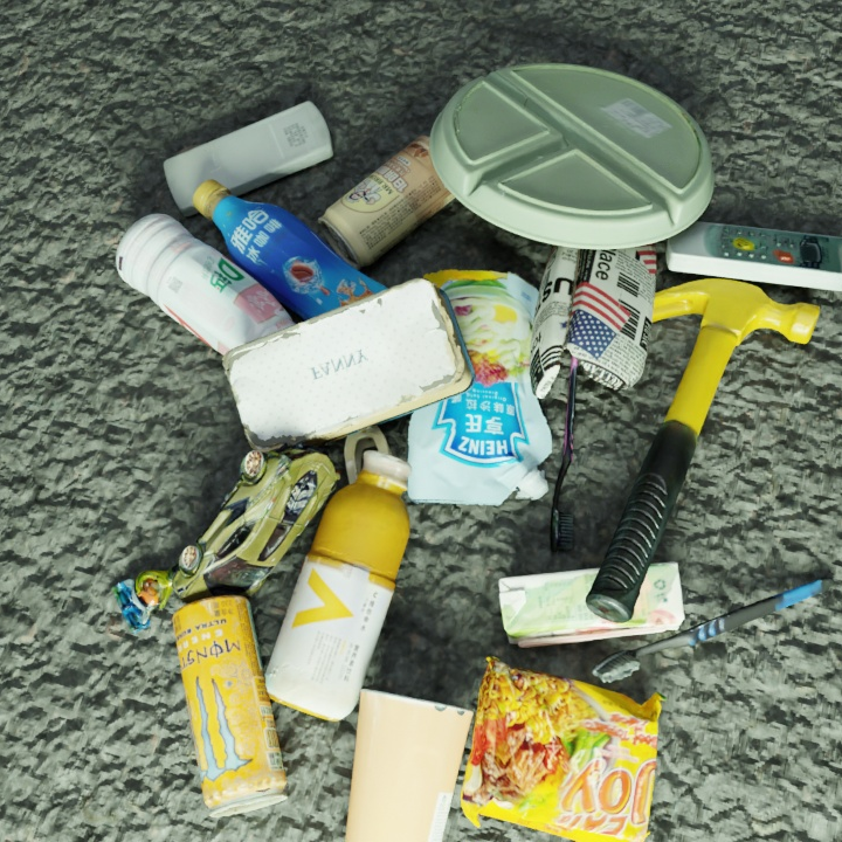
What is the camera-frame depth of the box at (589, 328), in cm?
81.2
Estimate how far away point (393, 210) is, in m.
0.862
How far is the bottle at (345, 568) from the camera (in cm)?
76.7
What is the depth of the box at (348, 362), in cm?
78.4
